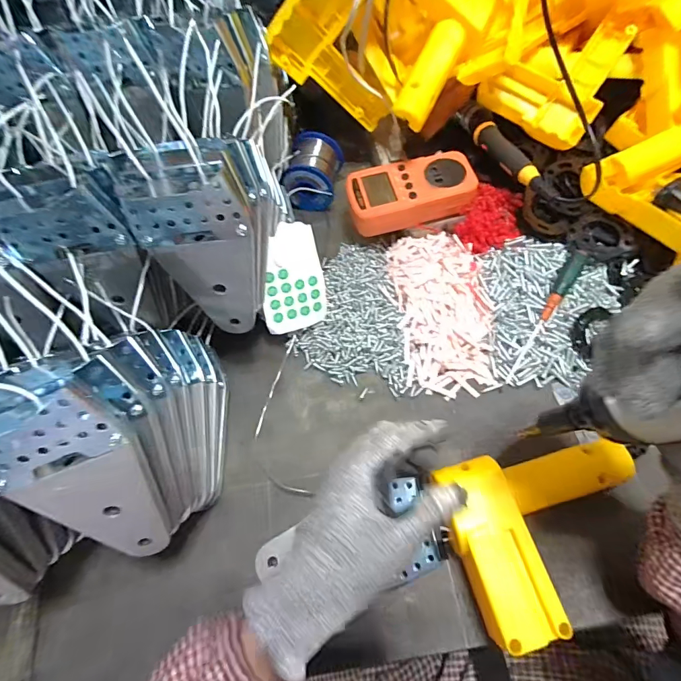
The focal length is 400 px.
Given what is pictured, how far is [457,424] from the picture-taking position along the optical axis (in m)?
0.353

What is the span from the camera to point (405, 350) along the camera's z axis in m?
0.375

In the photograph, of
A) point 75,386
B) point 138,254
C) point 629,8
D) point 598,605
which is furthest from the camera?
point 629,8

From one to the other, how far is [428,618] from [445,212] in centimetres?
35.4

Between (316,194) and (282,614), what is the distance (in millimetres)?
399

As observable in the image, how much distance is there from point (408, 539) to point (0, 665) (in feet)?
1.044

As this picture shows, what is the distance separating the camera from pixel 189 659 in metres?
0.222

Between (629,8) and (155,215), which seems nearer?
(155,215)

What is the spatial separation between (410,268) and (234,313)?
18.7 cm

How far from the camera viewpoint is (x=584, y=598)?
29.2cm

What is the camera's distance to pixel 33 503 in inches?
8.47

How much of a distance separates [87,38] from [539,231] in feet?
1.371

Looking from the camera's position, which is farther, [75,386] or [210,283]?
[210,283]

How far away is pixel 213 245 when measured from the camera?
9.97 inches

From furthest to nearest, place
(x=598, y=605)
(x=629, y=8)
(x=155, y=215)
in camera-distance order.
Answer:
(x=629, y=8), (x=598, y=605), (x=155, y=215)

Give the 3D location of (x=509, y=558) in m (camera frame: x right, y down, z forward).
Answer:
(0.113, 0.145, 0.267)

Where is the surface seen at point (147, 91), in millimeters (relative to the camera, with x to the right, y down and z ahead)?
(-163, -212, 332)

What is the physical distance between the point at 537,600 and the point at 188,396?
272mm

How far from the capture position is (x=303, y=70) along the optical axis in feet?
1.286

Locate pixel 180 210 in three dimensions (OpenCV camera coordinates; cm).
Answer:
(-9.5, -7.7, 23.3)

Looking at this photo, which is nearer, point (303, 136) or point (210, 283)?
point (210, 283)

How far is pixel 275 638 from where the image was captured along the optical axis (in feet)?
0.708

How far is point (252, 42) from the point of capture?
0.346 meters
